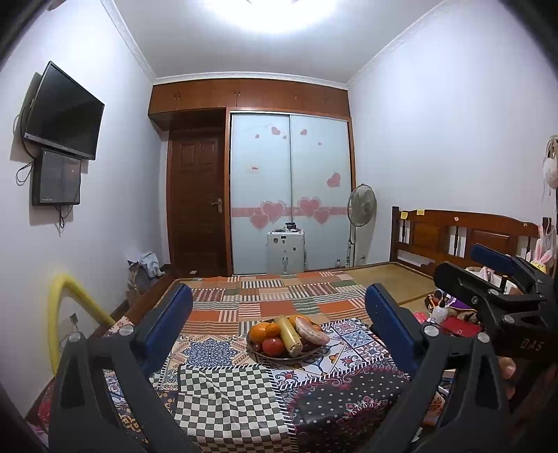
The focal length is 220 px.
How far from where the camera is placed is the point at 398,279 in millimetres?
1353

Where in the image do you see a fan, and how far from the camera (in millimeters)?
(361, 206), 2019 millimeters

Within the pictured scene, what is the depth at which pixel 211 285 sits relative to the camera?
4.532 feet

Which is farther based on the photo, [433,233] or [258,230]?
[258,230]

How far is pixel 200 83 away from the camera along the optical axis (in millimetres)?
2076

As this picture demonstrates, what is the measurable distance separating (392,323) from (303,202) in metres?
2.410

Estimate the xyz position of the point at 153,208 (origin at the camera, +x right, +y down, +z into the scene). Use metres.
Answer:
(-1.651, -0.215, 2.463)

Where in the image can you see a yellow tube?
[54,308]

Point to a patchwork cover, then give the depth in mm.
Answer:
(276,296), 1221 mm

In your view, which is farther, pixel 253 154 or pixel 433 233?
pixel 253 154

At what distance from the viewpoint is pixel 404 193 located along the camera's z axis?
167.6cm

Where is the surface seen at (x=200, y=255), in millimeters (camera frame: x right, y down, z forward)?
(-1124, 428, 2868)

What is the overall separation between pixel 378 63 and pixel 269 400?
2692 mm

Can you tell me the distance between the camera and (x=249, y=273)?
2.415m

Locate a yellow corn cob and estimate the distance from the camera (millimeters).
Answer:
[288, 333], 433 millimeters

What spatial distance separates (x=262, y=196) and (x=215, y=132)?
1.287 m

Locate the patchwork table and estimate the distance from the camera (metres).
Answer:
[227, 394], 0.304 metres

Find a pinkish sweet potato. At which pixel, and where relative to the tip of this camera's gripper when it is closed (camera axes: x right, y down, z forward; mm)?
(311, 330), offset (74, 210, 321)

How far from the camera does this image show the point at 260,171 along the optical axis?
2.369m

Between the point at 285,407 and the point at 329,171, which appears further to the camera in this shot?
the point at 329,171

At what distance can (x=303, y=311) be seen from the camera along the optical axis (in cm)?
102.8

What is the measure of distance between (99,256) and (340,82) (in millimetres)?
3300

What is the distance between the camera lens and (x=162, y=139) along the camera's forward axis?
2630 mm
